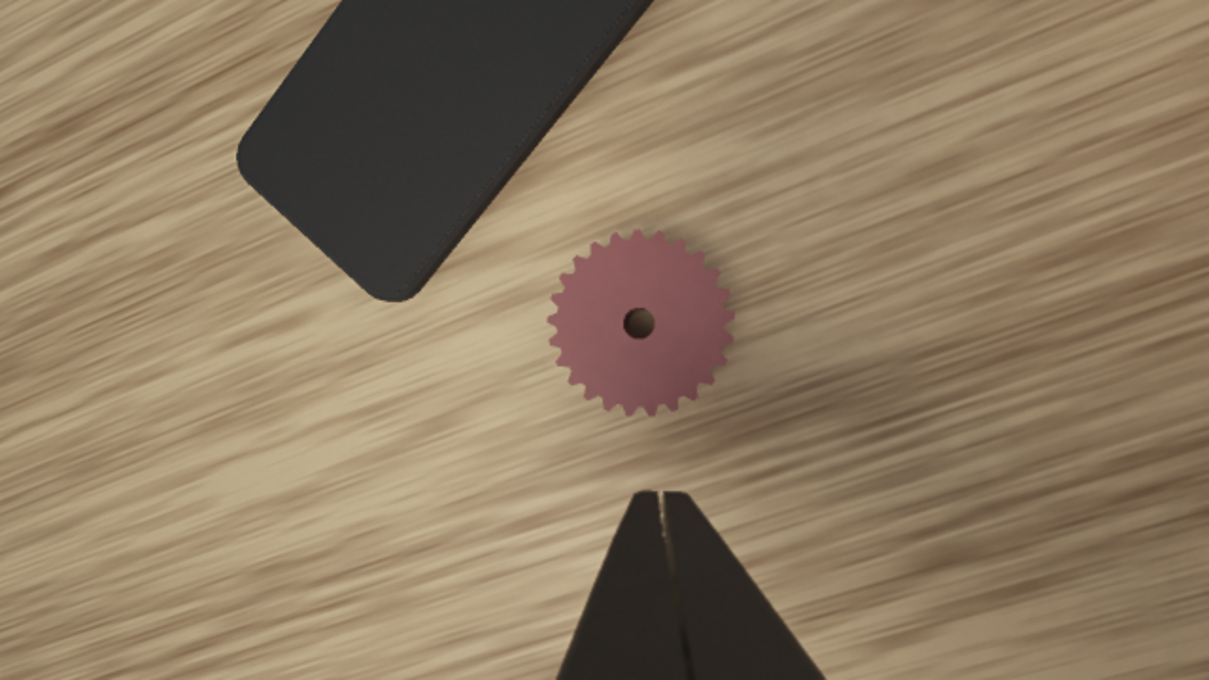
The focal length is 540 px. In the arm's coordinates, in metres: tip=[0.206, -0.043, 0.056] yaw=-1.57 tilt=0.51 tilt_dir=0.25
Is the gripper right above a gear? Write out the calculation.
Gear: at (675, 312)
Where the gripper would land: (667, 425)
Error right in the picture ≈ 0.002 m
Error up in the picture ≈ 0.033 m
Picture right, in the arm's axes = (cos(yaw), sin(yaw)) = (cos(-1.57), sin(-1.57)) = (0.001, -1.000)
Picture up, in the arm's axes = (-sin(yaw), cos(yaw)) = (1.000, 0.001)
Move = error right × picture right + error up × picture up = 0.002 × (0.001, -1.000) + 0.033 × (1.000, 0.001) = (0.033, -0.002) m
New position = tip + move = (0.206, -0.043) + (0.033, -0.002) = (0.239, -0.045) m
Length of the move = √(0.033² + (-0.002)²) = 0.033 m
Lined up (within 0.02 m)? 0.033 ≥ 0.02, so no
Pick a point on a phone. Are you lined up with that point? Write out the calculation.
Phone: at (420, 123)
Where the gripper would land: (667, 425)
Error right in the picture ≈ -0.074 m
Error up in the picture ≈ 0.091 m
Picture right, in the arm's axes = (cos(yaw), sin(yaw)) = (cos(-1.57), sin(-1.57)) = (0.001, -1.000)
Picture up, in the arm's axes = (-sin(yaw), cos(yaw)) = (1.000, 0.001)
Move = error right × picture right + error up × picture up = -0.074 × (0.001, -1.000) + 0.091 × (1.000, 0.001) = (0.091, 0.074) m
New position = tip + move = (0.206, -0.043) + (0.091, 0.074) = (0.297, 0.031) m
Length of the move = √(0.091² + 0.074²) = 0.117 m
Lined up (within 0.02 m)? 0.117 ≥ 0.02, so no
